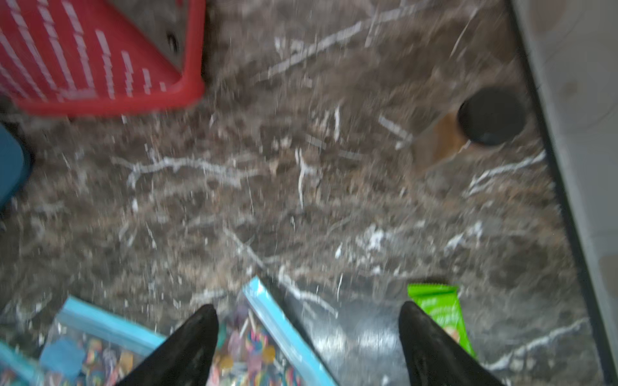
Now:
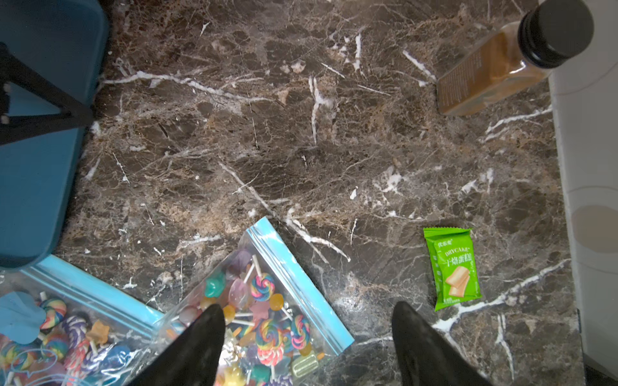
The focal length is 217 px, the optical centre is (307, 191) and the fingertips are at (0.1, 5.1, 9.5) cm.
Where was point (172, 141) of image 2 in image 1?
[188, 212]
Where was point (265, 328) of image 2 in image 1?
[258, 379]
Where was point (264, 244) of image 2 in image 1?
[257, 301]
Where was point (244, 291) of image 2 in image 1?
[240, 344]
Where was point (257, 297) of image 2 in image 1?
[252, 349]
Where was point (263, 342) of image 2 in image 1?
out of view
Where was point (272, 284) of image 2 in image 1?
[265, 338]
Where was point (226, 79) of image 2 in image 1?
[228, 157]
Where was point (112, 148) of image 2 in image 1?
[145, 221]
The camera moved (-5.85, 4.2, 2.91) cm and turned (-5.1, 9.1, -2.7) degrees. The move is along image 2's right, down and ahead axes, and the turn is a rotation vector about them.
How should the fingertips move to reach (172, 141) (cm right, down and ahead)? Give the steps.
Same point in image 1: (188, 212)
Lens distortion: small, but non-square pixels can throw off triangulation
Depth ~ 22.8 cm
Right of the camera ~ -14.2 cm
Down from the camera ~ -4.9 cm
Offset = (right, down, depth) - fingertips = (-14.2, -4.9, 22.8) - (0.1, 5.1, 9.5) = (-14.3, -10.0, 13.3) cm
Between the fingers? no
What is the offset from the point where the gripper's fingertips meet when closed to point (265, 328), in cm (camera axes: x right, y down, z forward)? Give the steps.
Same point in image 1: (258, 379)
Lens distortion: small
Corrected for the turn = (258, 379) rotated by (5.1, -9.1, 2.7) degrees = (217, 353)
Disparity in x = 217 - 265 = -48 px
Pixels from centre = 217 - 307 = -90 px
Depth = (focal length * move right - pixels from centre * move ahead) / disparity = (217 * (-5.85) - (-90) * 2.91) / (-48) = (-1269.45 - (-261.9)) / (-48) = -1007.55 / (-48) = 21.0 cm
Right of the camera ~ -4.1 cm
Down from the camera ~ 12.4 cm
Offset = (right, down, depth) - fingertips = (-4.1, 12.4, 21.0) - (0.1, 5.1, 9.5) = (-4.2, 7.3, 11.5) cm
Between the fingers? no
